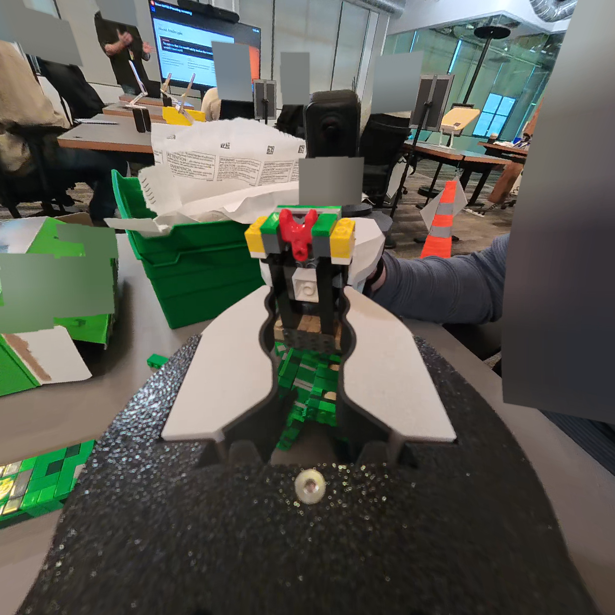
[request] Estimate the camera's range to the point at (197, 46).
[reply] Looks like 412.3 cm.
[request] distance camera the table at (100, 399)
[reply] Maybe 23.0 cm.
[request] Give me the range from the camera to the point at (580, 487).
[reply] About 22.0 cm.
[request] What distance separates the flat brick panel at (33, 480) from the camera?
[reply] Somewhere near 16.6 cm.
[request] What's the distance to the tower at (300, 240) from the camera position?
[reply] The depth is 11.6 cm.
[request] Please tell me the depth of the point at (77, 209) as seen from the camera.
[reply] It's 195.1 cm away.
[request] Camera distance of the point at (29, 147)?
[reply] I'd estimate 129.4 cm.
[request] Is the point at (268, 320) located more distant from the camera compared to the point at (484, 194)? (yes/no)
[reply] no
